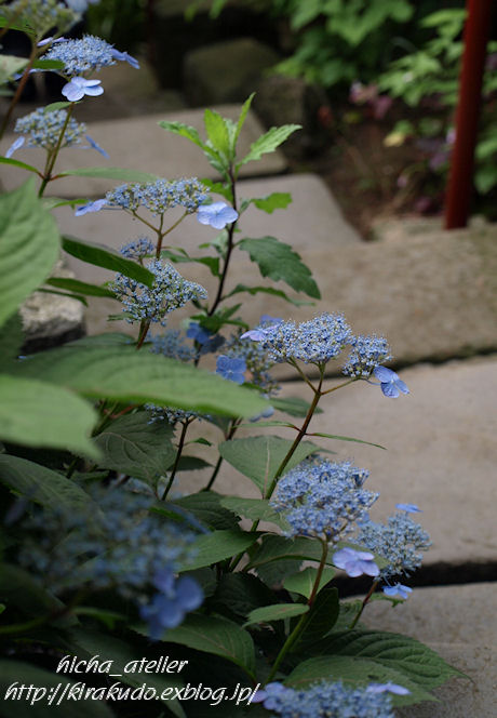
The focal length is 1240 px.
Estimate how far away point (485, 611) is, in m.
0.900
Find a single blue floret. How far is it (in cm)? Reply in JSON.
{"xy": [171, 602], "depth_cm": 50.2}
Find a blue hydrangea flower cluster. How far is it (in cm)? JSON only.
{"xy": [104, 544], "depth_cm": 52.1}
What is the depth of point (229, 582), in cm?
70.7
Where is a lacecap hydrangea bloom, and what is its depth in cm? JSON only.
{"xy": [304, 338], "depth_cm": 67.8}
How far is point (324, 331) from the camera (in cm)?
67.8
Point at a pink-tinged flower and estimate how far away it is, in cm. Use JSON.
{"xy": [356, 562], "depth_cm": 61.9}
